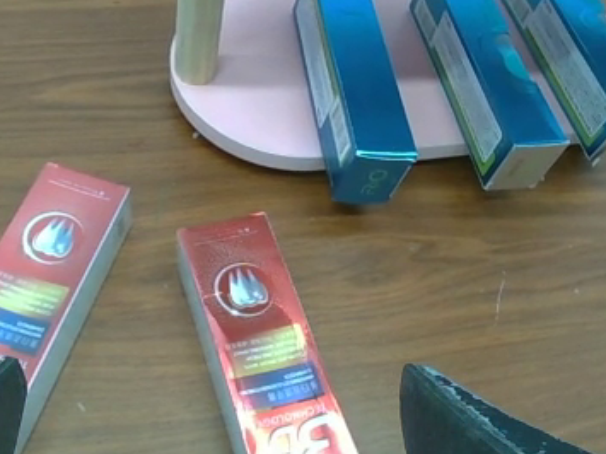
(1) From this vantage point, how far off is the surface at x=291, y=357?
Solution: 361 mm.
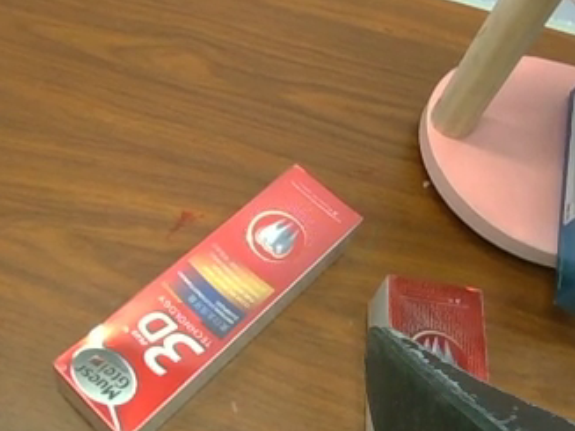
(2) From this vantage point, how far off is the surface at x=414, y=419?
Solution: 119 mm.
